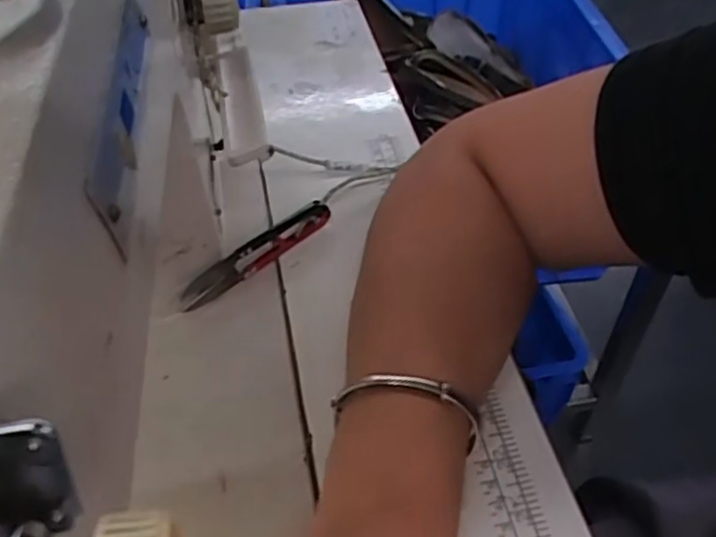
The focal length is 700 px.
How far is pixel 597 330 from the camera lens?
0.95 m

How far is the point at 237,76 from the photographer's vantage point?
1.401 feet

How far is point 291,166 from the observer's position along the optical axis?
466 millimetres

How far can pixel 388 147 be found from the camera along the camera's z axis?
491mm

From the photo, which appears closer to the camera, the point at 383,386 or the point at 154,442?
the point at 383,386

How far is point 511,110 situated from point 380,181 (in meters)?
0.12

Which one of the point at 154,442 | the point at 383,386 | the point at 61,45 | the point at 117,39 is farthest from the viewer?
the point at 154,442

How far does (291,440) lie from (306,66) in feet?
1.17

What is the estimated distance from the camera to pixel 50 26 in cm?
15.9

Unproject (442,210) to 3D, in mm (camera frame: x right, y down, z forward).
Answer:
(41, -28, 339)

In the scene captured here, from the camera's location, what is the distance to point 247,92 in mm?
431

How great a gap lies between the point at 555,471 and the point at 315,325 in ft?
0.48

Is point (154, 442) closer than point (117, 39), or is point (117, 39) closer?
point (117, 39)

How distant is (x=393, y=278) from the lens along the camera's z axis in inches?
13.06

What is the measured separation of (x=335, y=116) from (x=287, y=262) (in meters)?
0.25

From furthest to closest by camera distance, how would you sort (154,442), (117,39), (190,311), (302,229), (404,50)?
(404,50) → (302,229) → (190,311) → (154,442) → (117,39)

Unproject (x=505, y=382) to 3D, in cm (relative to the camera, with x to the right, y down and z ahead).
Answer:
(7.3, 5.6, 34.5)

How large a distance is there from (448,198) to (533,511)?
0.15 meters

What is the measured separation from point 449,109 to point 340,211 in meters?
0.43

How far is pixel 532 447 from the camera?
1.091 feet

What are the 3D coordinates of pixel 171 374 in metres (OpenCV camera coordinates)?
(-0.096, 0.054, 0.358)

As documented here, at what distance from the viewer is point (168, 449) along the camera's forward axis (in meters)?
0.33

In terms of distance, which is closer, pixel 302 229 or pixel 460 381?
pixel 460 381
